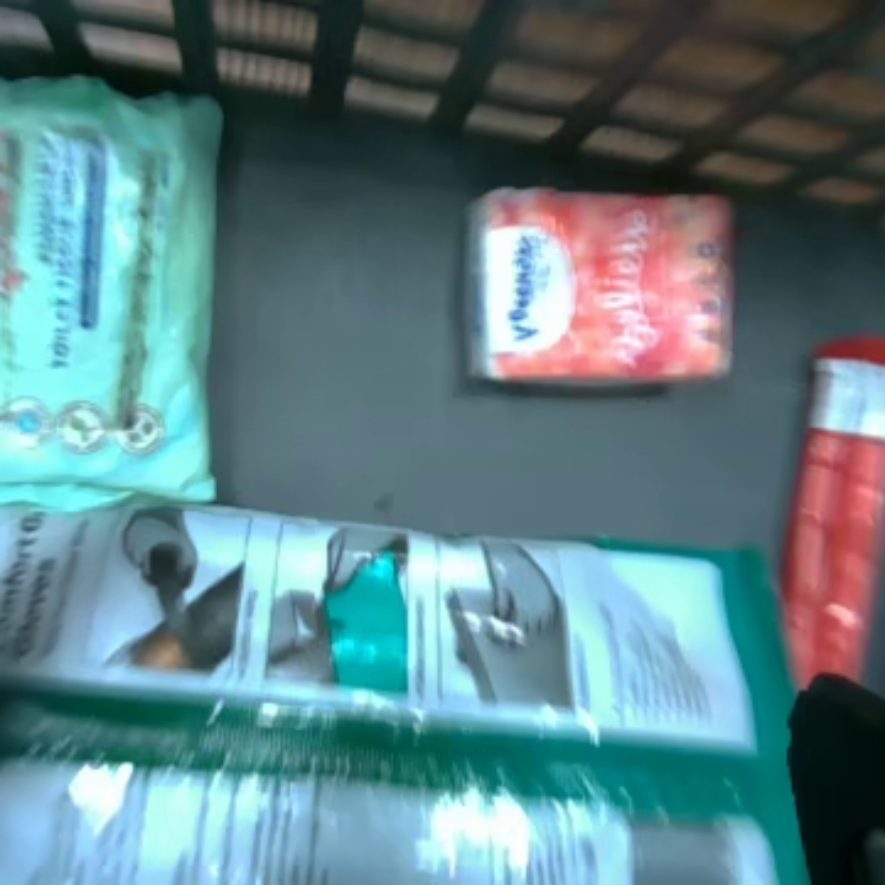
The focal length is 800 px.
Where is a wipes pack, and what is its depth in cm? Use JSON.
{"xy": [70, 426], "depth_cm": 21.7}
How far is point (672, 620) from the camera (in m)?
0.24
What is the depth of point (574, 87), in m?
0.20
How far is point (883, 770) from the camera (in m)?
0.08
